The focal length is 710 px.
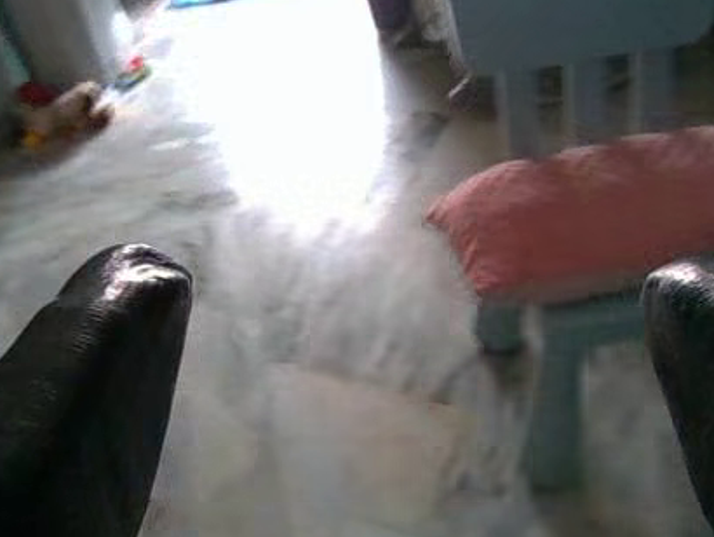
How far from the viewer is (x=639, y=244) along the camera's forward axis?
766 millimetres

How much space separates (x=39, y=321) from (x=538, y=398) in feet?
2.724

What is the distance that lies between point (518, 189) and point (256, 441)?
0.529 meters

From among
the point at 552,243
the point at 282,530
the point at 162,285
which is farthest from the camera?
the point at 282,530

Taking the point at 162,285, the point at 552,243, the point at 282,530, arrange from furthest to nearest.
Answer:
the point at 282,530
the point at 552,243
the point at 162,285

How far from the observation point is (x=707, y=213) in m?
0.785

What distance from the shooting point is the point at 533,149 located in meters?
0.922

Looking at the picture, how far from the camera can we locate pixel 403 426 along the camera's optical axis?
1.035m

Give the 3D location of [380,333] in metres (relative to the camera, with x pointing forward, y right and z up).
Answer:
(1.188, 0.040, -0.108)

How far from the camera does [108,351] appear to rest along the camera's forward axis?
7.6 centimetres

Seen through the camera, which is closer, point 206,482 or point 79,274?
point 79,274

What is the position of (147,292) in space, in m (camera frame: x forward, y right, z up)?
(0.089, -0.026, -0.003)

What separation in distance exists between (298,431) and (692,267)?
0.990 m

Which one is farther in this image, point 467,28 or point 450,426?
point 450,426

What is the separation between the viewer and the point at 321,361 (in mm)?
1161

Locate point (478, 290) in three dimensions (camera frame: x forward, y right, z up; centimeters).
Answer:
(75.2, 12.9, -2.3)

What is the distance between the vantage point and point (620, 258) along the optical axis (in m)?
0.760

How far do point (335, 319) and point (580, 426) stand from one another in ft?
1.457

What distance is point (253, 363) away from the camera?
3.867ft

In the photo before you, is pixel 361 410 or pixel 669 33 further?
pixel 361 410

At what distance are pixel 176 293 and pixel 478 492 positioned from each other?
909 millimetres

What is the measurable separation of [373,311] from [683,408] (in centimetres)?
114.8

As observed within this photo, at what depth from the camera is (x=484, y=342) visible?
1.116 m
